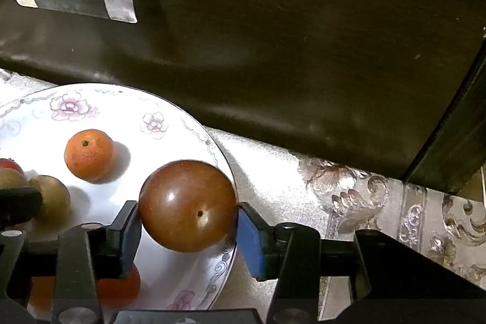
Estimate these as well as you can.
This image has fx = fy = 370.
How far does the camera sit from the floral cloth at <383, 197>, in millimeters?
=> Roughly 202 mm.
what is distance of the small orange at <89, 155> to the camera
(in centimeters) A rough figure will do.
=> Somewhere near 20 cm.
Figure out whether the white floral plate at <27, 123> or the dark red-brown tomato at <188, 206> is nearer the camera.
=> The dark red-brown tomato is closer to the camera.
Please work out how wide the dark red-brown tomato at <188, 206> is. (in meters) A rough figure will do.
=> I'd say 0.04 m.
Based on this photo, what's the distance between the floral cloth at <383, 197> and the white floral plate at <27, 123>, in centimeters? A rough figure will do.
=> It comes to 23 cm.
